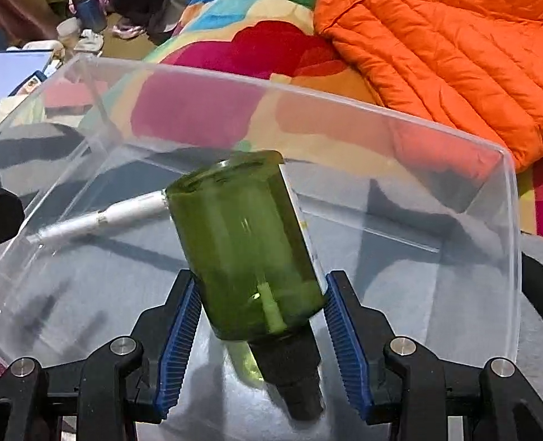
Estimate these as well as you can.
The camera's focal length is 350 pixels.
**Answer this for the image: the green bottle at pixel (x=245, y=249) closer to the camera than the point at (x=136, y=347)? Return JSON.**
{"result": false}

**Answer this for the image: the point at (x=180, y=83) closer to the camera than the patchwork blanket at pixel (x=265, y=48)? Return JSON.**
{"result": true}

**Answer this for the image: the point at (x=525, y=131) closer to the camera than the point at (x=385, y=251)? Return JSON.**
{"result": false}

